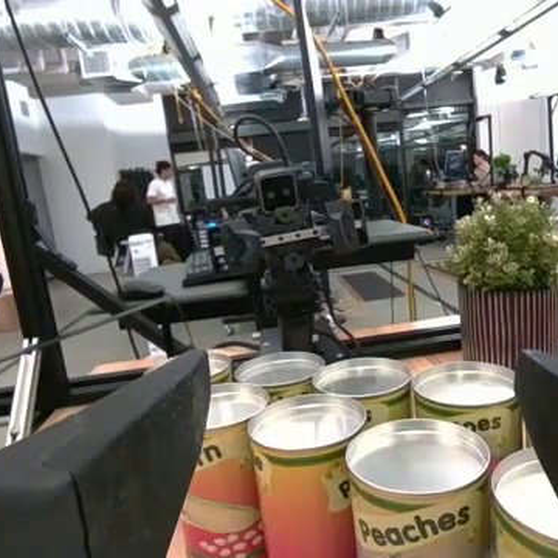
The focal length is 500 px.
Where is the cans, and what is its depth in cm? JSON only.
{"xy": [420, 481], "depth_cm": 22.1}
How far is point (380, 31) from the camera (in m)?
4.69
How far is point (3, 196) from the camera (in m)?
0.67
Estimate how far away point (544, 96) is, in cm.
469.6
